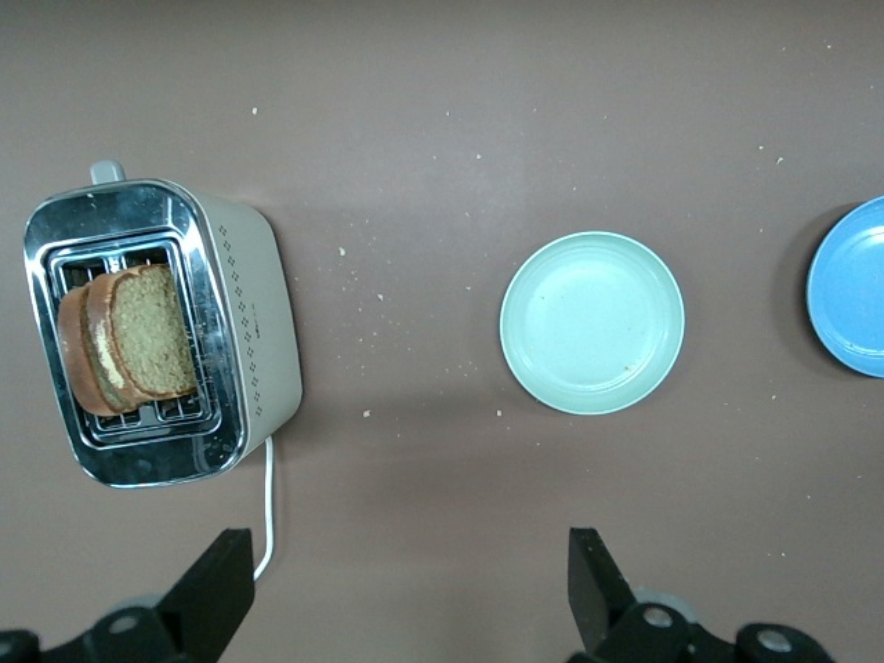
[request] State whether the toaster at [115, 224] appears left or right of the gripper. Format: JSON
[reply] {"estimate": "left"}
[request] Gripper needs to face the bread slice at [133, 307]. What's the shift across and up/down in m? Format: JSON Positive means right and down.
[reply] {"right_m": -0.226, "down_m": -0.064}
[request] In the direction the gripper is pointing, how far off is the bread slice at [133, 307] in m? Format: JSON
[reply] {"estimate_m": 0.242}
